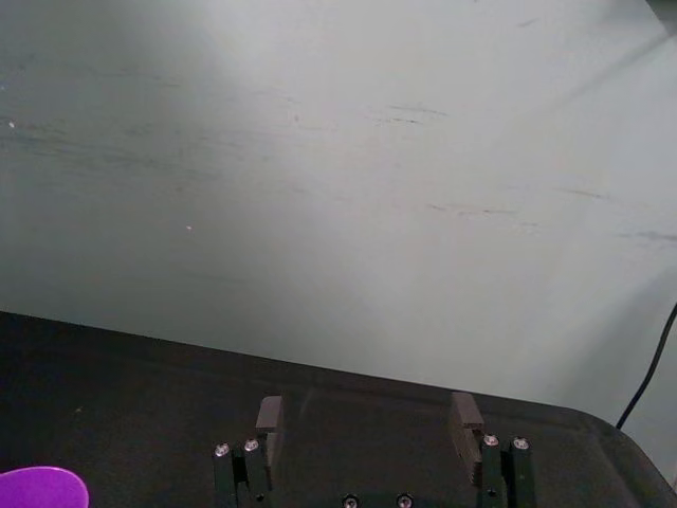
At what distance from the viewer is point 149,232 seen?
0.750m

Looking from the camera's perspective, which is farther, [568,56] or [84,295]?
[84,295]

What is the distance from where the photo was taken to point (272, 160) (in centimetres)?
68.5

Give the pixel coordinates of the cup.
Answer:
[41,488]

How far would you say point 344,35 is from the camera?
0.612 meters

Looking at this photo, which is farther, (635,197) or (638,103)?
(635,197)

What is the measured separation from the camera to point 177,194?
72.1 centimetres

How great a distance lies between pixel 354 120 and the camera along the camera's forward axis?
651 millimetres

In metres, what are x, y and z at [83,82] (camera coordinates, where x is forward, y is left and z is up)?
(0.678, 0.419, 0.284)

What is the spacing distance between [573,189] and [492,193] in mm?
124

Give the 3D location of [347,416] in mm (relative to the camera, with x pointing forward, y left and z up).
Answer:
(400, -9, -156)

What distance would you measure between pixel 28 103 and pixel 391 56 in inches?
24.13

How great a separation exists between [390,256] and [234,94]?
367 millimetres

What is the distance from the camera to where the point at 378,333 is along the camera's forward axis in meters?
0.769

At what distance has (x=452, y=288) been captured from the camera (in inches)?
28.55

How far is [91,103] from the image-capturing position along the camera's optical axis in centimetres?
68.8

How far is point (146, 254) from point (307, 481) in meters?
0.574

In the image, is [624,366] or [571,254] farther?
[624,366]
